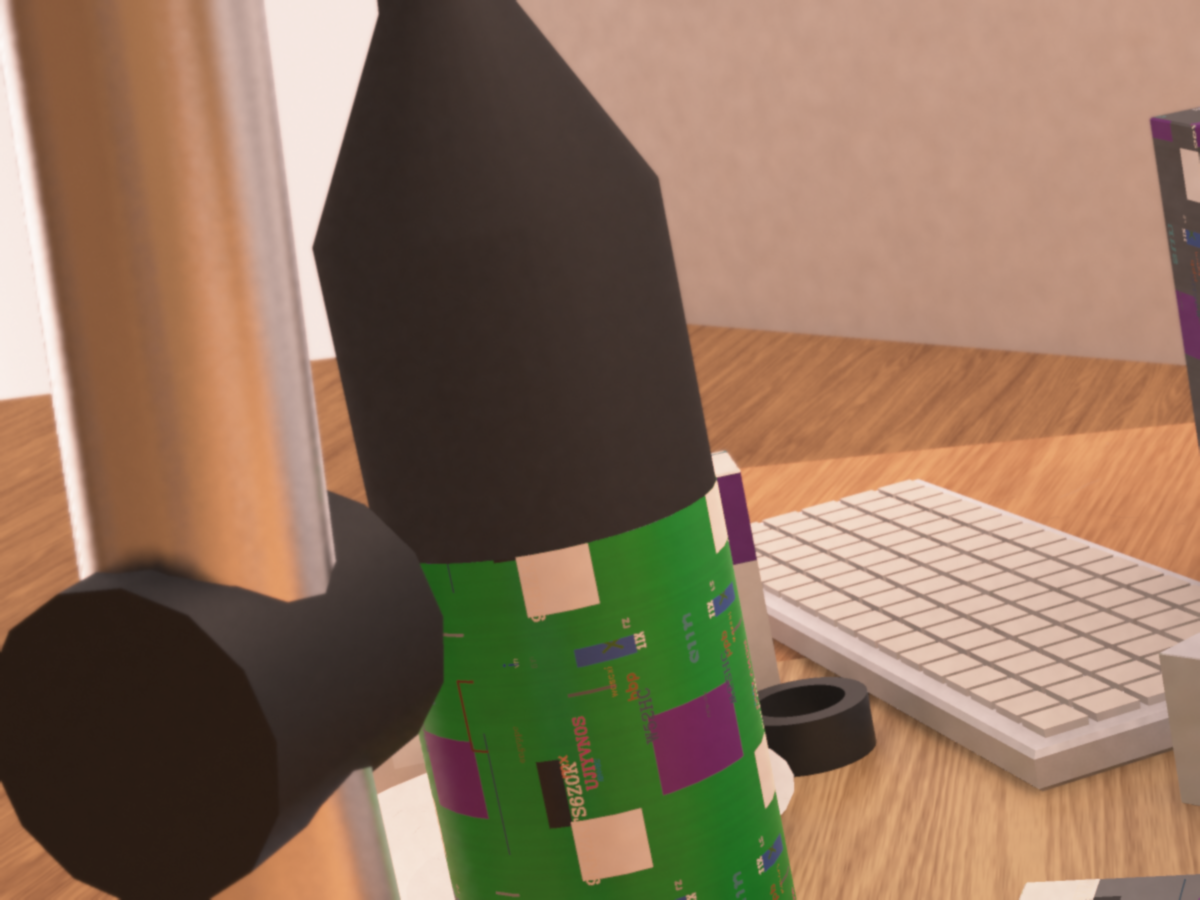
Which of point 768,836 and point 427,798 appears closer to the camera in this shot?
point 768,836

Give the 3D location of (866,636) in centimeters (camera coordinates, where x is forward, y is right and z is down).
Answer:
(97.4, 9.9, 6.9)

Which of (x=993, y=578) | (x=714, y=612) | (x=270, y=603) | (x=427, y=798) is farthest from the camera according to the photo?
(x=993, y=578)

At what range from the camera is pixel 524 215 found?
24.03 inches

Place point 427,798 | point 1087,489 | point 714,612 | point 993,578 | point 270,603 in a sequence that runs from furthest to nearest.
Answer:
point 1087,489
point 993,578
point 427,798
point 714,612
point 270,603

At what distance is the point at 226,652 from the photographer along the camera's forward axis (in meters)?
0.421

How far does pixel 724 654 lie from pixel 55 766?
245 millimetres

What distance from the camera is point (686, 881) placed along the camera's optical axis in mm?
647

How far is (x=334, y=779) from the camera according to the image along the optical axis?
446mm

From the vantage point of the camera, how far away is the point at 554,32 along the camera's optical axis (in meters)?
5.739

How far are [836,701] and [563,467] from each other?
1.062 ft

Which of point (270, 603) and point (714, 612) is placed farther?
point (714, 612)

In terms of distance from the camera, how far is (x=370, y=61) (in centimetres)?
63.4

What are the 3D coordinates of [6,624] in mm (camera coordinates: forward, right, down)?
(4144, -938, 276)

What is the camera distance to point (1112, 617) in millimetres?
939

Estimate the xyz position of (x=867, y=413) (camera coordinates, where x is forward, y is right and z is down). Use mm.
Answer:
(4417, 451, -62)

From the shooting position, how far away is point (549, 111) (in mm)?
623

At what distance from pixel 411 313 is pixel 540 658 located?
0.089 metres

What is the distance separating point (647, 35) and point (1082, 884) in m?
4.822

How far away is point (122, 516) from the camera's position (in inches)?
17.05

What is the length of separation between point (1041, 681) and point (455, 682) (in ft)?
1.008

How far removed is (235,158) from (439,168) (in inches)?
7.62

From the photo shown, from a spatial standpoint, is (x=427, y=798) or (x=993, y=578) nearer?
(x=427, y=798)
